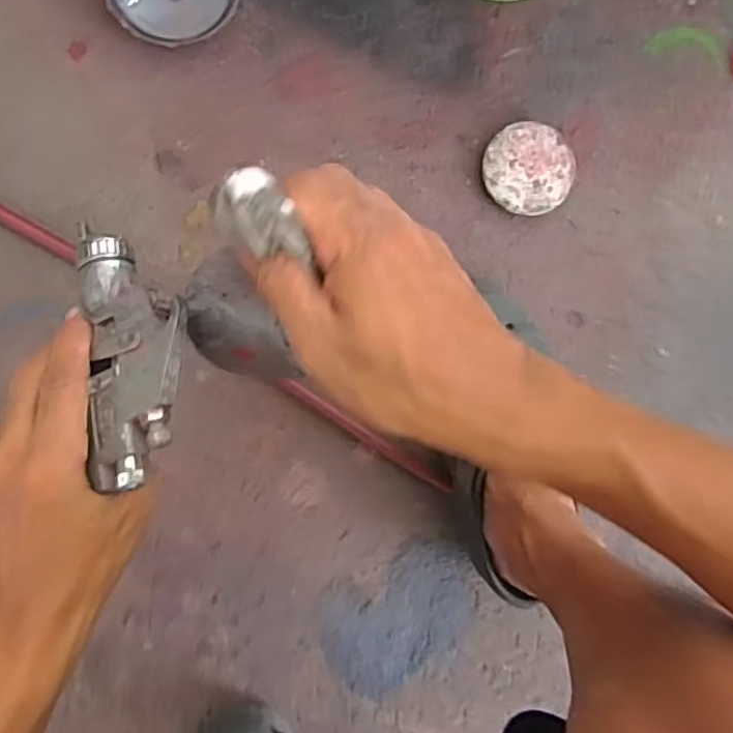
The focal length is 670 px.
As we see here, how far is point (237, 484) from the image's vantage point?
1.924ft

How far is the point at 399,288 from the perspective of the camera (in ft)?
0.885

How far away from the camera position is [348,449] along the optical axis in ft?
1.929

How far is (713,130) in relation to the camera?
0.586 m

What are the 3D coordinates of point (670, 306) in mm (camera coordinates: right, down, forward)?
(265, -59, 608)

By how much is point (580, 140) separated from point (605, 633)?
1.275 feet

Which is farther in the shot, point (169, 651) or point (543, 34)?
point (169, 651)

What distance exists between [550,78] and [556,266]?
0.535 feet

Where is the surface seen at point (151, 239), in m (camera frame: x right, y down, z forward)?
(-0.180, -0.108, 0.532)

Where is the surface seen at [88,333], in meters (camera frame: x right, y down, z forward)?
(-0.145, -0.019, 0.336)

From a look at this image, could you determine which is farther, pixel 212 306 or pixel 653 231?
pixel 653 231

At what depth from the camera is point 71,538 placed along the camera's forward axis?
316mm

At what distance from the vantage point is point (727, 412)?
63.0 cm

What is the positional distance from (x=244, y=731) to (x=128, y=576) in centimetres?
15.5

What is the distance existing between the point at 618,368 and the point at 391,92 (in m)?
0.311

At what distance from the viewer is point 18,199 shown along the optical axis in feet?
1.654

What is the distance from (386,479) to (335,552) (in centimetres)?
7.8

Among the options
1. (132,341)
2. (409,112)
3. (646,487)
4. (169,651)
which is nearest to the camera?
(646,487)

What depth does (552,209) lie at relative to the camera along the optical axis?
1.855 ft

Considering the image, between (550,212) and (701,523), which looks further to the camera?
(550,212)

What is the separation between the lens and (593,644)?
36.6 centimetres

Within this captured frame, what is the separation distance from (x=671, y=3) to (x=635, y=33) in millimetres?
45

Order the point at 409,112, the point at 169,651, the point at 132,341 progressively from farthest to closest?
the point at 169,651 > the point at 409,112 > the point at 132,341
